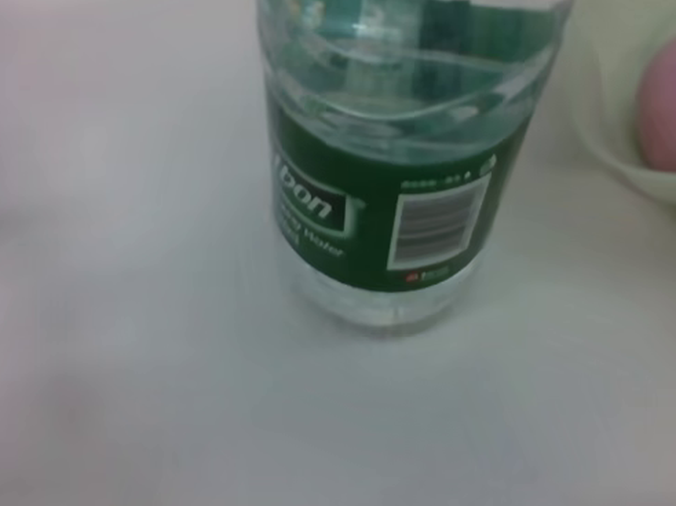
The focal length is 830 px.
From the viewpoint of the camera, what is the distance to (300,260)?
0.209m

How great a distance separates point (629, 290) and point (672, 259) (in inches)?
0.73

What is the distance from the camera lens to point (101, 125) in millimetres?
261

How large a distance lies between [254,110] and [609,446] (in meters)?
0.146

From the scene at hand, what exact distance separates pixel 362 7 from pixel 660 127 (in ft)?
0.442

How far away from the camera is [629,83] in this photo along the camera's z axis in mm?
270

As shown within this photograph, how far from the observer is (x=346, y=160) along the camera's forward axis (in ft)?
0.534

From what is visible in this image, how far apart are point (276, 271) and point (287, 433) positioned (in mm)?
48

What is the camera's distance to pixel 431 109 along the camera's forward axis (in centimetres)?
15.0

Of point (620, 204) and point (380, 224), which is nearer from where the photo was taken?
point (380, 224)

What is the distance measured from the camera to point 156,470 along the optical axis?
20.9cm

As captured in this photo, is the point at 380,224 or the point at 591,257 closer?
the point at 380,224

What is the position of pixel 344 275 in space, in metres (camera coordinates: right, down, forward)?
(0.002, 0.005, 0.199)

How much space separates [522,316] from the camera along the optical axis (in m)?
0.235

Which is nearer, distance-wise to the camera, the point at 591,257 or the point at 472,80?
the point at 472,80

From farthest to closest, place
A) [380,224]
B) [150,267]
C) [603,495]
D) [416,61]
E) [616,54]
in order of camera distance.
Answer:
[616,54] → [150,267] → [603,495] → [380,224] → [416,61]

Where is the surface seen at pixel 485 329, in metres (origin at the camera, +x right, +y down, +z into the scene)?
(0.041, 0.022, 0.232)

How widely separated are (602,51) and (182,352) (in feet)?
0.548

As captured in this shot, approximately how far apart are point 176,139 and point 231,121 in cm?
1.8

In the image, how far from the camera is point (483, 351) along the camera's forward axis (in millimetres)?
229

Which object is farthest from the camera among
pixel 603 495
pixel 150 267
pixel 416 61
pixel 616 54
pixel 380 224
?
pixel 616 54

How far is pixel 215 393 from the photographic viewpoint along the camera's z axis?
21.9 centimetres

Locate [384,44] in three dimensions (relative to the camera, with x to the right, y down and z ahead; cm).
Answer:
(0.8, -3.5, 14.1)
